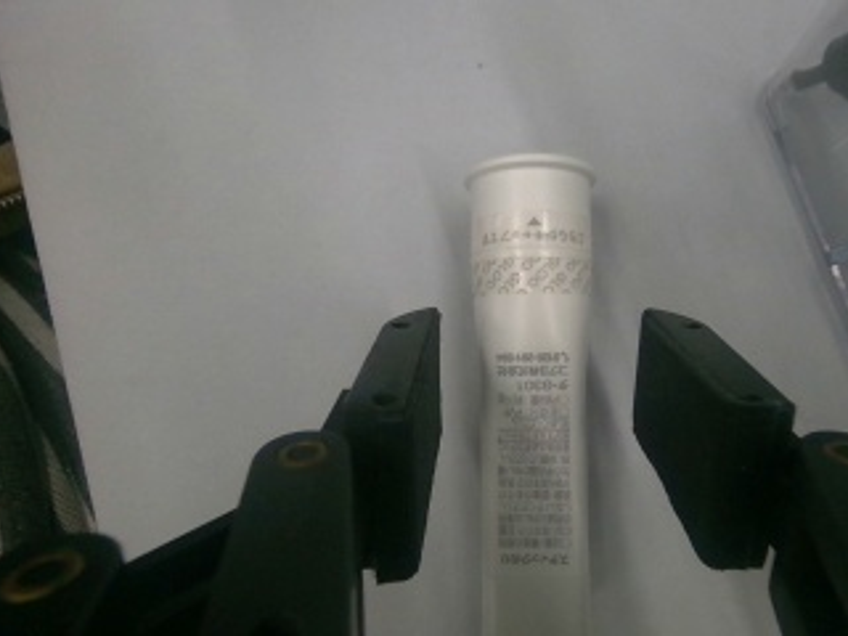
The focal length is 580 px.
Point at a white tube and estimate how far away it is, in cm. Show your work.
Pixel: (528, 189)
Endpoints: (486, 394), (584, 394)
Apparent size = 584 - 486 = 98 px
Real size: about 1.8 cm
Distance from the camera = focal length * real size / apparent size = 580 * 1.8 / 98 = 10.7 cm
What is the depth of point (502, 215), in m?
0.11
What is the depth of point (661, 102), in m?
0.13
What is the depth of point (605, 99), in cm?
13.3
